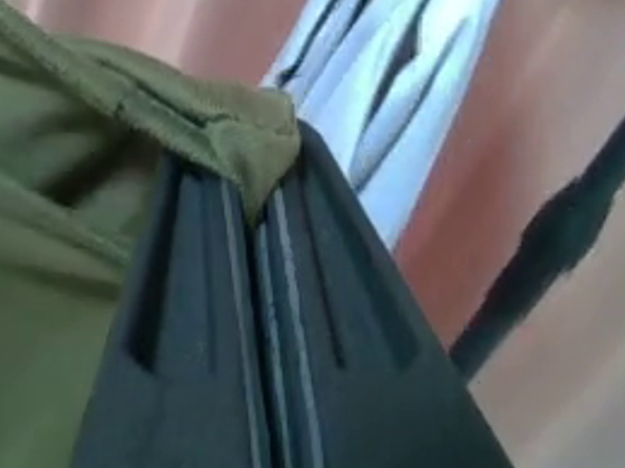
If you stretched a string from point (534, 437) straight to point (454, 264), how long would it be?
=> 23.1 centimetres
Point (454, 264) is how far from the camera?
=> 80.8 centimetres
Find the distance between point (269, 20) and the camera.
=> 77.4 centimetres
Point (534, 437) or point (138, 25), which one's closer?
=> point (138, 25)
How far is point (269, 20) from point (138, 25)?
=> 13.7 centimetres
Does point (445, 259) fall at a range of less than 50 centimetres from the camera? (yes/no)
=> no
